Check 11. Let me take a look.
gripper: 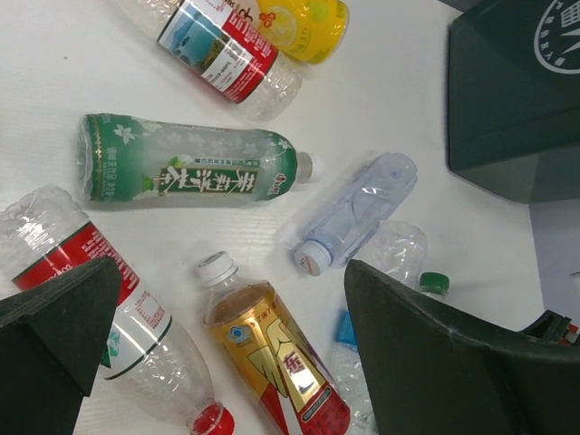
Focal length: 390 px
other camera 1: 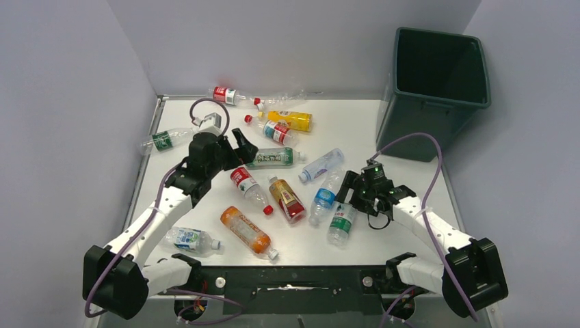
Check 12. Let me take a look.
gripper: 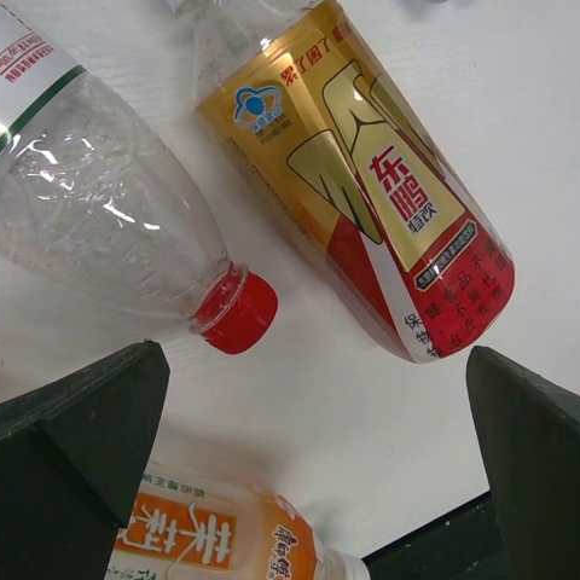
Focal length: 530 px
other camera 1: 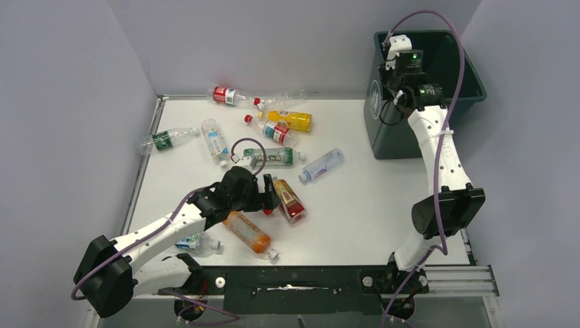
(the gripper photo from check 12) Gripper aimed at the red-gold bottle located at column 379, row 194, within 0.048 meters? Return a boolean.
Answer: true
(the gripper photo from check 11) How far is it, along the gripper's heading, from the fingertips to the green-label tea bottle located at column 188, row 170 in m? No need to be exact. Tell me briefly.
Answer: 0.13 meters or so.
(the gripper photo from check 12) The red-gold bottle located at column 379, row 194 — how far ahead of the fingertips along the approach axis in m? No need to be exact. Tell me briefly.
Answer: That'd be 0.06 meters.
